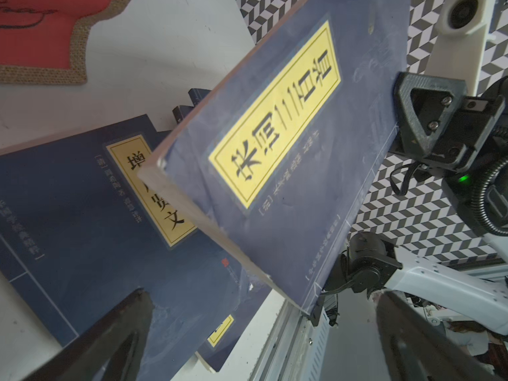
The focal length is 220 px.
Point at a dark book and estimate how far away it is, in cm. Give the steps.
Location: (80, 235)
Edges: (36, 145), (199, 345)
Size in the image = √((199 - 36)² + (345 - 145)²) = 258 px
Physical size ≈ 18.6 cm
Depth = focal length × physical size / size in the image = 220 × 18.6 / 258 = 15.9 cm
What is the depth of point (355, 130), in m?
0.147
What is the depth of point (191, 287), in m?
0.194
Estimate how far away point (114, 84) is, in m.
0.236
